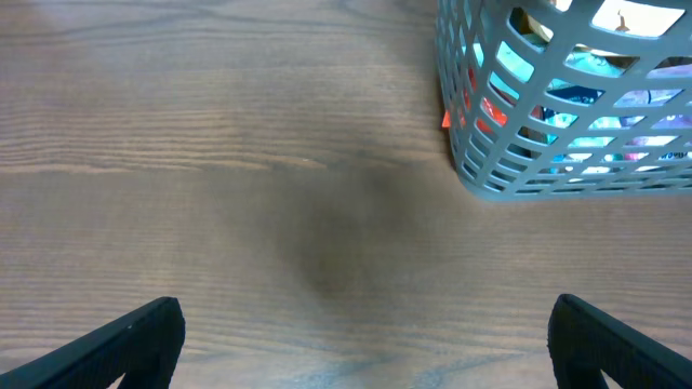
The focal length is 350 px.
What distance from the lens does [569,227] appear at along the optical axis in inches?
13.33

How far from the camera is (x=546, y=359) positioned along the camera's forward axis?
0.267 feet

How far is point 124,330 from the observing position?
3.07 inches

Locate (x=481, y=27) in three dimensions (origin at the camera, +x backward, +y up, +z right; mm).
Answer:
(-202, 97, 77)

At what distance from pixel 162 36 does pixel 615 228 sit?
0.578 metres

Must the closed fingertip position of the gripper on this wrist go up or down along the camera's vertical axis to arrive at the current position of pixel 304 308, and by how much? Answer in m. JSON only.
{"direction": "down", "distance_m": 0.069}

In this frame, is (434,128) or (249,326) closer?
(249,326)

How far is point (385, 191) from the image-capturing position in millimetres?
361

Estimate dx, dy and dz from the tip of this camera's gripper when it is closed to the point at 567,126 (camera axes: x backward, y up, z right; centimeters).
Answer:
(-10.1, 7.2, 12.5)

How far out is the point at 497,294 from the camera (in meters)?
0.316

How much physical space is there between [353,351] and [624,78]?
0.265 meters

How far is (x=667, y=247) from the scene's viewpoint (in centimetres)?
32.7

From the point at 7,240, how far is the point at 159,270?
169 millimetres

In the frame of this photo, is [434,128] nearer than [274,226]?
No

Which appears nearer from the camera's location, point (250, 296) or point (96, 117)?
point (250, 296)

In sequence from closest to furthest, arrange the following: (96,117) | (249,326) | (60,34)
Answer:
(249,326), (96,117), (60,34)

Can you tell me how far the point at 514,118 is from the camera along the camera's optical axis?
0.686 feet

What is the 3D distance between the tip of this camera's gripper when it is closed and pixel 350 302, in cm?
23.2

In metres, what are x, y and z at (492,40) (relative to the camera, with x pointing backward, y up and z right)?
(-0.188, 0.083, 0.078)

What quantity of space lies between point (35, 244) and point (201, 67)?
265 mm

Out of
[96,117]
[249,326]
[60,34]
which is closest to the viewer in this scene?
[249,326]

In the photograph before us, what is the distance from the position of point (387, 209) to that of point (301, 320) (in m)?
0.134

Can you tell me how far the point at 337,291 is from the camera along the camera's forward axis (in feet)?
1.058

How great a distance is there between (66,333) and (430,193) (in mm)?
366

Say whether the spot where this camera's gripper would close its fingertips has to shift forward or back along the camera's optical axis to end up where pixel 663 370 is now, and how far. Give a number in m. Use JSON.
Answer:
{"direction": "back", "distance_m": 0.042}

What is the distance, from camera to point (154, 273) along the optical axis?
1.099 ft

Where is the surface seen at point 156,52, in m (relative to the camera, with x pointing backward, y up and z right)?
(-0.455, 0.187, -0.251)
